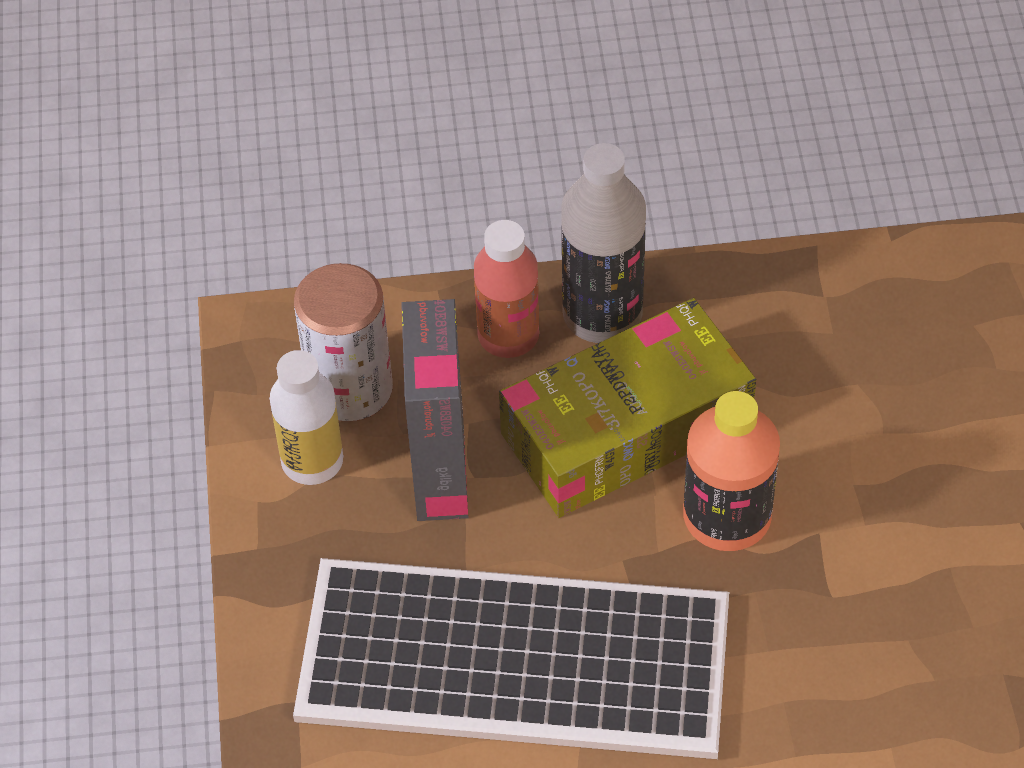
The point at (683, 455) — depth? (Unit: metres) Roughly is fine.
roughly 1.9 m
How far is the box seen at (434, 409) from me, looking through this camera? (Unit: metres) Roughly is fine.
roughly 1.8 m
Depth to the bottle seen at (731, 474), please. (Unit: metres) Roughly is fine.
roughly 1.8 m
Estimate how far from the lens the point at (203, 564) is. (Unit: metres) Roughly is fine.
roughly 3.0 m
Depth to the point at (892, 387), please. (Unit: metres) Roughly is fine.
roughly 2.0 m
